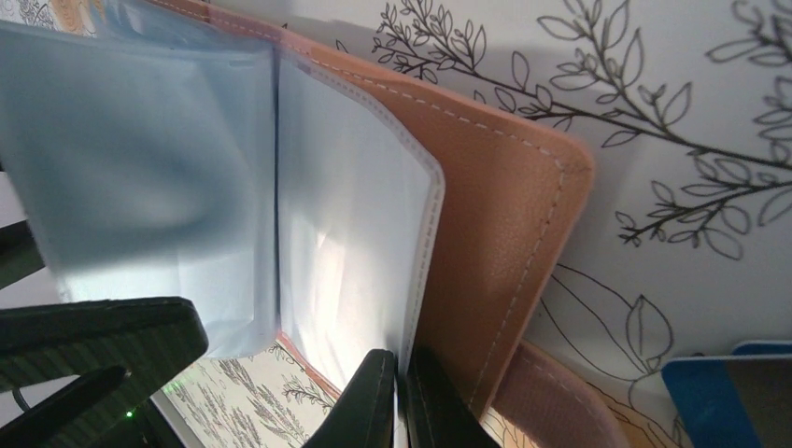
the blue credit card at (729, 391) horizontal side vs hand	right
